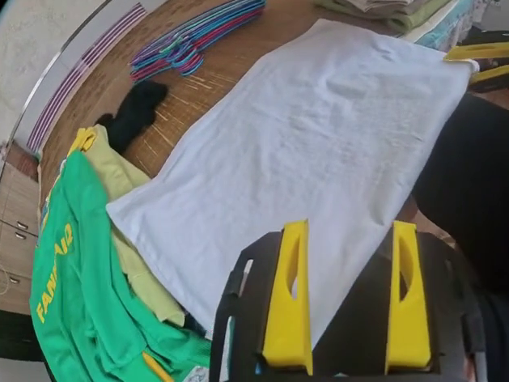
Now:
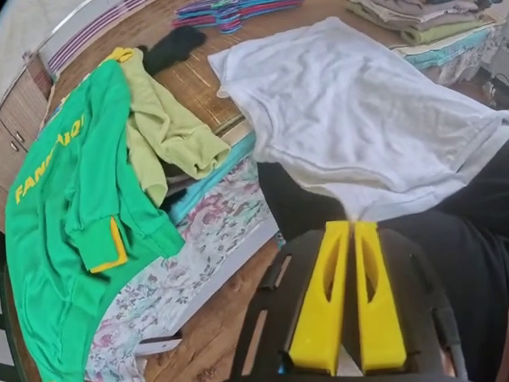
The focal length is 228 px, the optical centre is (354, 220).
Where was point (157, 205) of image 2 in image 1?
[180, 327]
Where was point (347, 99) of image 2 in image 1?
[351, 146]
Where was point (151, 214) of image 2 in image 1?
[179, 339]
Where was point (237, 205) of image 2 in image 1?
hidden
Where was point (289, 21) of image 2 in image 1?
[253, 39]
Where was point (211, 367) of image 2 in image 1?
out of view
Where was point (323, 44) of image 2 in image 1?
[300, 64]
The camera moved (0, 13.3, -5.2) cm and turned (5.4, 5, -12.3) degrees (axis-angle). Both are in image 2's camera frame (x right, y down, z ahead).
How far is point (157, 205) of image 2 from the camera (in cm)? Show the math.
Match in image 1: (180, 327)
Lens distortion: too large to triangulate
Depth by eye ≈ 26.0 cm
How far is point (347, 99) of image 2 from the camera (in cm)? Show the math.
Match in image 1: (351, 146)
Lens distortion: too large to triangulate
Depth by eye ≈ 36.2 cm
